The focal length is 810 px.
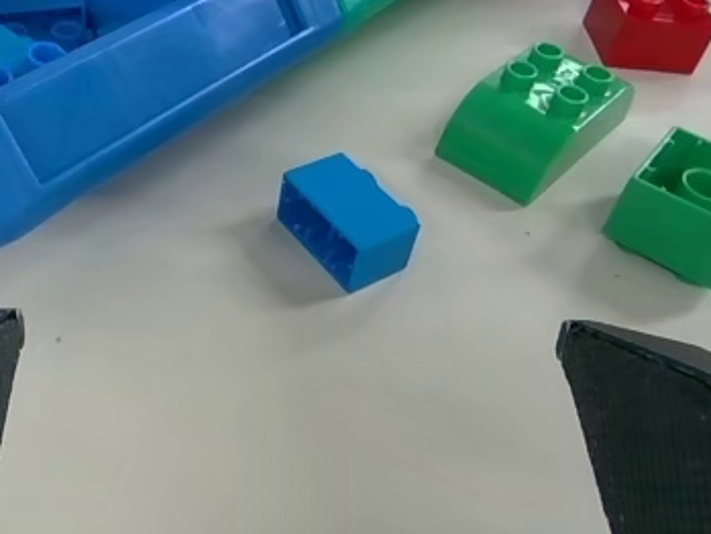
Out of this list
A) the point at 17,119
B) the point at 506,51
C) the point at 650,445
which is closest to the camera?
the point at 650,445

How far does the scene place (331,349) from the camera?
0.182 m

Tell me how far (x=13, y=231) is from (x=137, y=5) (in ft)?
0.326

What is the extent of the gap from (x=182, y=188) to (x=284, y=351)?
6.1cm

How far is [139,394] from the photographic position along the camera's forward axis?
6.44 inches

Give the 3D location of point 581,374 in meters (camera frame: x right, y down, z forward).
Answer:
(0.027, 0.013, 0.102)

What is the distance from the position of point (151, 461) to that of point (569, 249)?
0.406 ft

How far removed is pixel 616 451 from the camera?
94 millimetres

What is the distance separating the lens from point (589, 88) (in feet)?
0.793

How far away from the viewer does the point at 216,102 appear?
0.657 feet

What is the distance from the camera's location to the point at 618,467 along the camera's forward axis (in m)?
0.093

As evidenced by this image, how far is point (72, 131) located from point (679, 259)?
15.3 centimetres

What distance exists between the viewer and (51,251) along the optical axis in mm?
190

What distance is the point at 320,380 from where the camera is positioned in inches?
6.90

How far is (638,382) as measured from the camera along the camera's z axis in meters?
0.090

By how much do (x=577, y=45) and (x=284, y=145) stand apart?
124 mm

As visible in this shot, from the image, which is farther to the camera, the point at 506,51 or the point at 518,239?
the point at 506,51

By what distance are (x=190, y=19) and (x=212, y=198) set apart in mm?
46

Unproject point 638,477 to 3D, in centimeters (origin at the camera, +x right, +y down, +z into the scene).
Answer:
(3.0, 2.2, 8.9)

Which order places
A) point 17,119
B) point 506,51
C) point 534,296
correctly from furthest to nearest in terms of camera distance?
1. point 506,51
2. point 534,296
3. point 17,119

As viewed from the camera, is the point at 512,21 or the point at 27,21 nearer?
the point at 27,21

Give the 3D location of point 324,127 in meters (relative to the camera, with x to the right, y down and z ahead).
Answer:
(-0.010, -0.042, 0.242)
